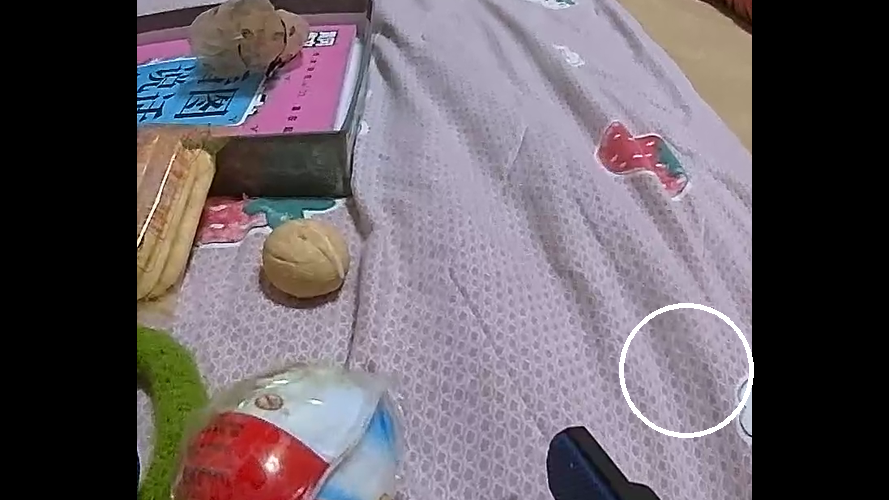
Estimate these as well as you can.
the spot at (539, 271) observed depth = 0.20 m.
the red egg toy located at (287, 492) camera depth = 0.09 m.
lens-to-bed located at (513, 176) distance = 0.25 m.
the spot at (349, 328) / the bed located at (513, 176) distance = 0.12 m.
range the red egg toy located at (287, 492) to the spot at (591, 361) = 0.12 m.
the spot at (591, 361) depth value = 0.17 m.
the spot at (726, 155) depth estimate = 0.30 m.
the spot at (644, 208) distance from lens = 0.23 m.
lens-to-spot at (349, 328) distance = 0.18 m.
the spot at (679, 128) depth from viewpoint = 0.31 m.
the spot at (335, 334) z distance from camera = 0.18 m.
